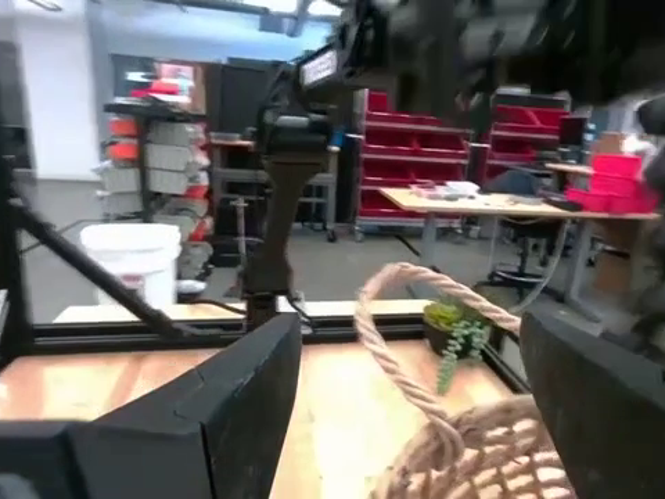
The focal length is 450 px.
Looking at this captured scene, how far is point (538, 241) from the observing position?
130.96 inches

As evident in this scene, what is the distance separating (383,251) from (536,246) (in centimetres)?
130.3

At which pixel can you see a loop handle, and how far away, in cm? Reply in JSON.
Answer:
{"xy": [398, 319], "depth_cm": 81.3}

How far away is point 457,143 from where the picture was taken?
164.73 inches

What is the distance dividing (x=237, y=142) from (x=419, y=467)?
12.160ft

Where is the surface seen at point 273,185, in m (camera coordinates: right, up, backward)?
(-0.072, 0.080, -0.566)

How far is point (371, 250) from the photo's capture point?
405.4 cm

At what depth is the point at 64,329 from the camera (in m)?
0.731

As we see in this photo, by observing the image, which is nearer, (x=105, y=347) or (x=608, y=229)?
(x=105, y=347)

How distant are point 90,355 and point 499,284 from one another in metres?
3.014

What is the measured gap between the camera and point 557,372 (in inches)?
3.33

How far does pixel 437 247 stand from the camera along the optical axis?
4.114 meters

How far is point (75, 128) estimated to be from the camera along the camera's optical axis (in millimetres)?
4846

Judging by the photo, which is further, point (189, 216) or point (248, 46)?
point (248, 46)

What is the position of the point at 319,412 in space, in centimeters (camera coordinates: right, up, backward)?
(-1.6, -21.1, -58.1)

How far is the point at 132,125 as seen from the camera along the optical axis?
233.2 centimetres

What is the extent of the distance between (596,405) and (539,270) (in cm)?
360.0

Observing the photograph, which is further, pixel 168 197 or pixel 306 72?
pixel 168 197
